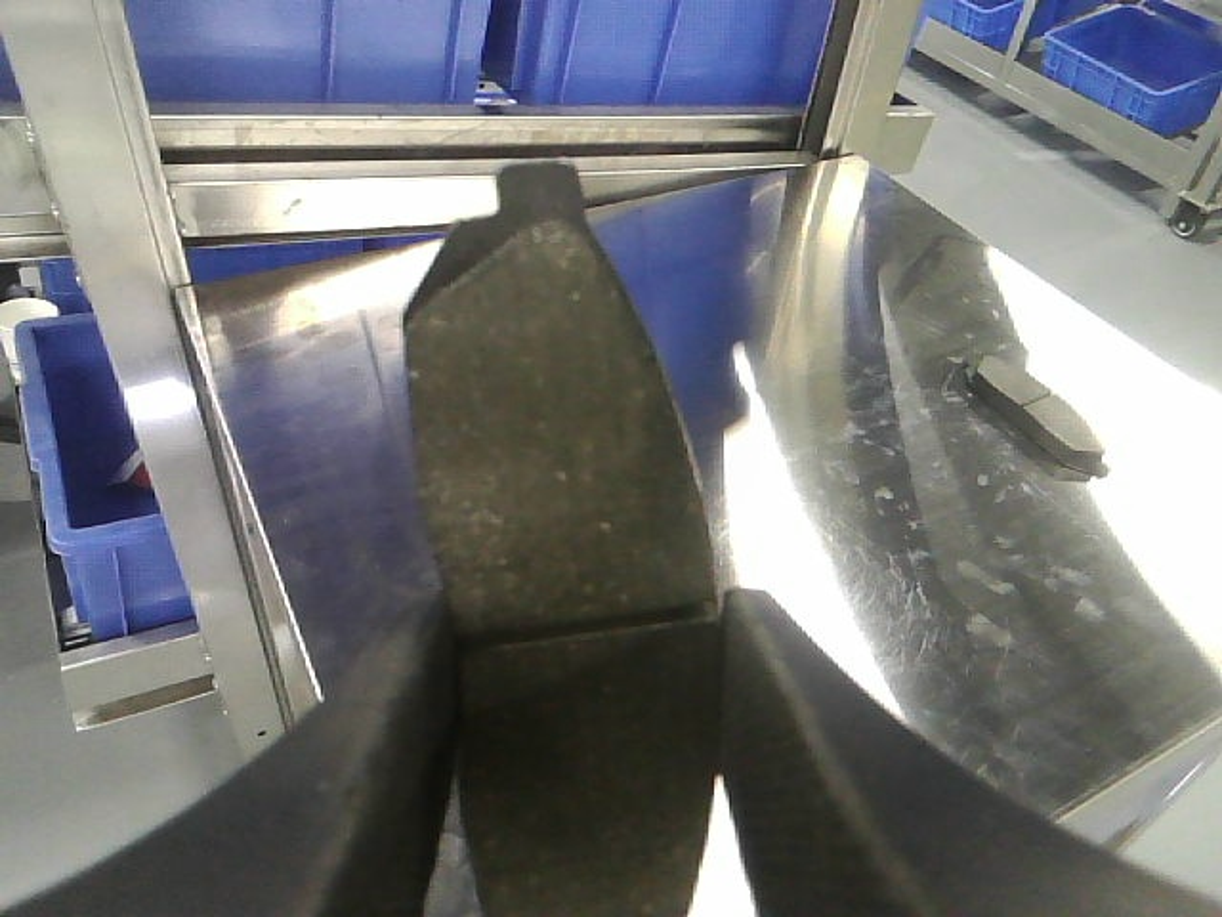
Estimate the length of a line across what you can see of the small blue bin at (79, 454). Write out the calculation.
Physical size ≈ 36.0 cm
Opposite edges: (35, 321), (139, 631)
Apparent size = √((139 − 35)² + (631 − 321)²) = 327 px
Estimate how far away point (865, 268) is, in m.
0.74
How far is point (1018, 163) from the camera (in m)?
2.80
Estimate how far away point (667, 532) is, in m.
0.12
